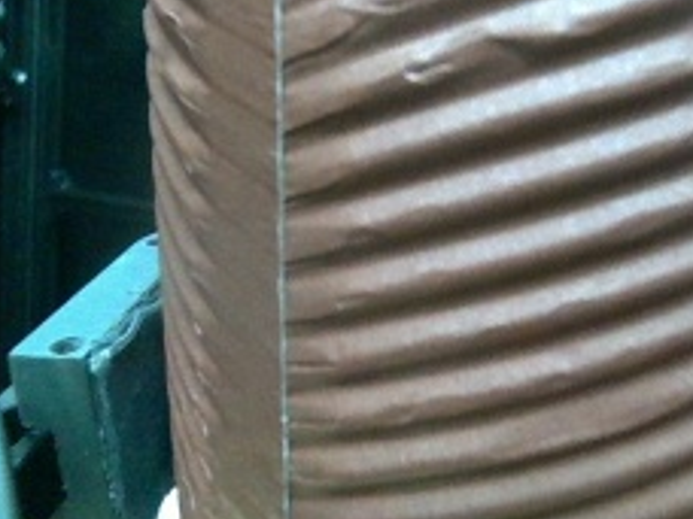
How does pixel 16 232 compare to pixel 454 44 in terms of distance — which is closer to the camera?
pixel 454 44

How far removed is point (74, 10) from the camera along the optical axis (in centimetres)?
135.0

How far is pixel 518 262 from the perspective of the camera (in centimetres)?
5.2

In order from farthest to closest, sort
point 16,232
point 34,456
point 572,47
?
point 16,232
point 34,456
point 572,47

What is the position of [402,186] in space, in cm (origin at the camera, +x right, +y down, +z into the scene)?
(0.5, -0.6, 5.2)

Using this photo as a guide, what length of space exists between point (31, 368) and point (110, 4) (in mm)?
1417

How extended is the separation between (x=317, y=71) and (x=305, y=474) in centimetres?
3.5

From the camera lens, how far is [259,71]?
5.1cm

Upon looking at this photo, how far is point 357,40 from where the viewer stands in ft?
0.16

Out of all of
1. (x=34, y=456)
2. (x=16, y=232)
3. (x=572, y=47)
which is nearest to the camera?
(x=572, y=47)

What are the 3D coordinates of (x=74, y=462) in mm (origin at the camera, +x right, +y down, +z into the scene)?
(-28, 21, 74)

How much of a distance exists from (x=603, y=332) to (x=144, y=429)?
5.1 cm

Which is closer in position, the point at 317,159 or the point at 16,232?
the point at 317,159

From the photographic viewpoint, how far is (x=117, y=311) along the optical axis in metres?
0.08

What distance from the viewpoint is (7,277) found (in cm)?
146.1

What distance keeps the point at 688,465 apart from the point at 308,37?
49 mm

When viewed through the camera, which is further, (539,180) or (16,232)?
(16,232)

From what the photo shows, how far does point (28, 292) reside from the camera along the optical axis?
1.45 metres

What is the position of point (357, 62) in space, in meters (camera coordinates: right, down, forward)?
(0.001, -0.015, 0.049)

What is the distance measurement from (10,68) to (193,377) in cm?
143.9

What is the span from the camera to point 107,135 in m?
1.39

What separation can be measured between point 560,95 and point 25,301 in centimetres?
156.0

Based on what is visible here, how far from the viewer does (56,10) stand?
1.34 metres
